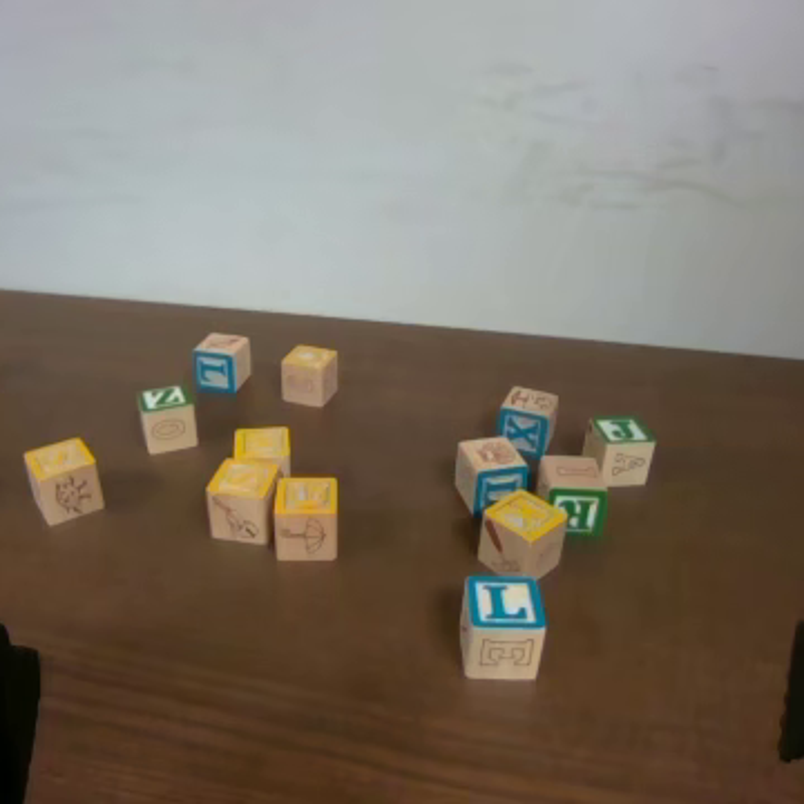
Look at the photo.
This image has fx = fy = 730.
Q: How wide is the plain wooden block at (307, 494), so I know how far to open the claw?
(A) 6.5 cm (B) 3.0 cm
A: B
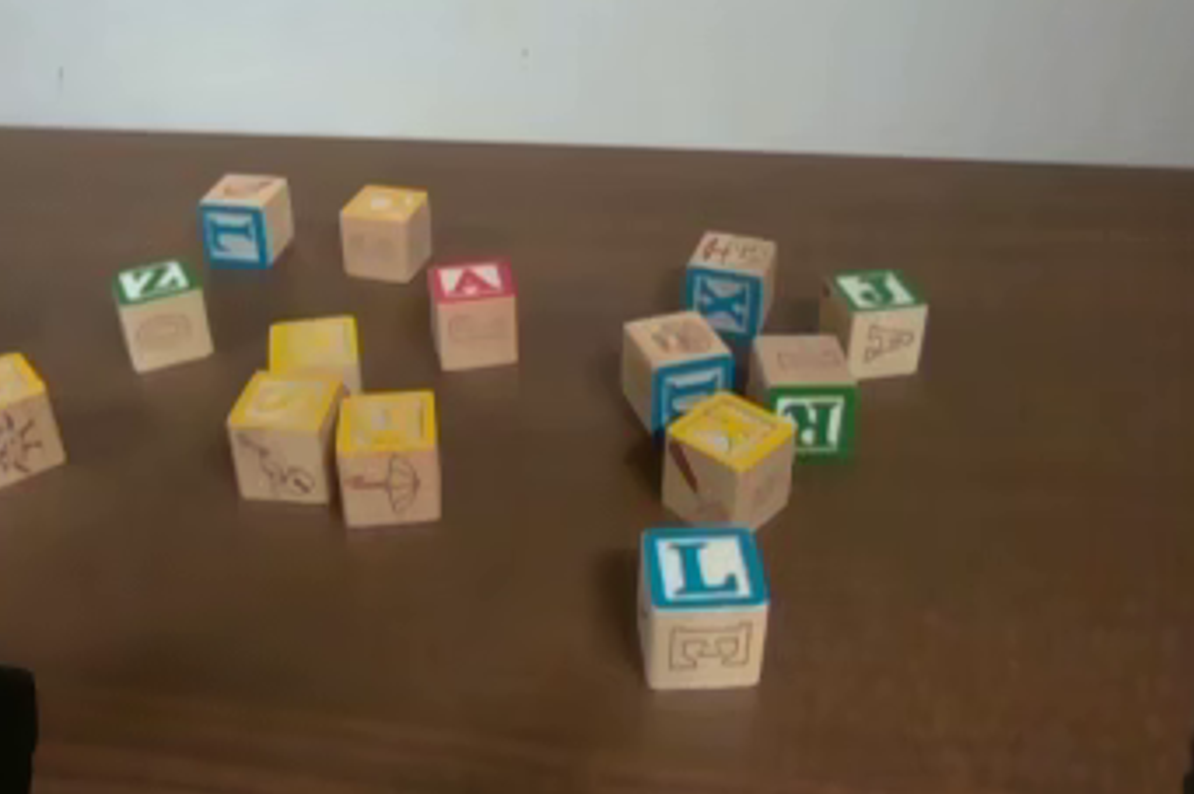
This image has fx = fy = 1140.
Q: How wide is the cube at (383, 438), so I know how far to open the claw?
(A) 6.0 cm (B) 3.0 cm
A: B
